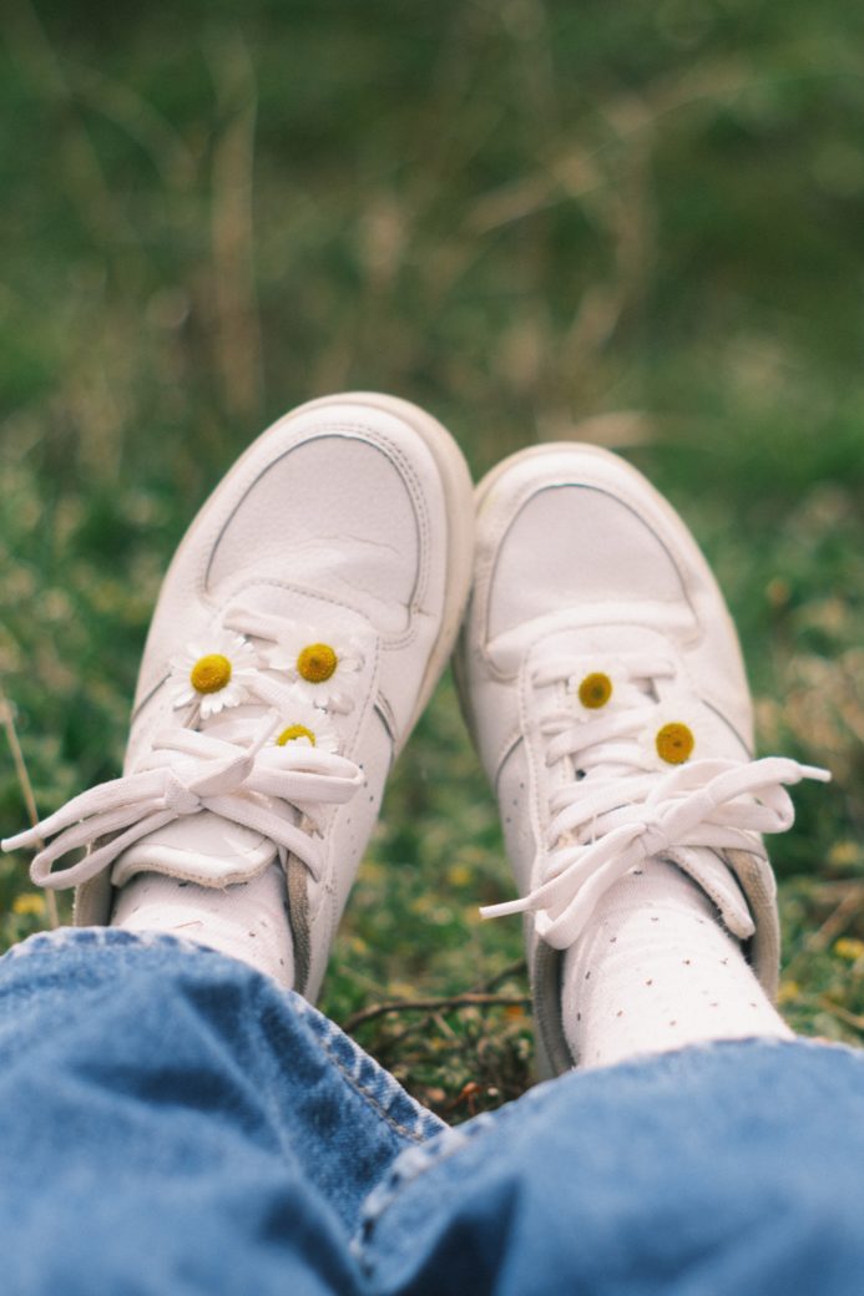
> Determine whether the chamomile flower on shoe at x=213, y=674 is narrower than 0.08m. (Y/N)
Y
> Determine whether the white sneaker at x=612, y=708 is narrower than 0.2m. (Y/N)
Y
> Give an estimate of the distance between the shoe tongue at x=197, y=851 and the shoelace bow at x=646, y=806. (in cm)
14.7cm
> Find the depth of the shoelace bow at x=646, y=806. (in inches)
24.1in
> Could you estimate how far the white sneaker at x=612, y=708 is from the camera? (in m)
0.674m
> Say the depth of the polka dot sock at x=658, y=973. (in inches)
22.1in
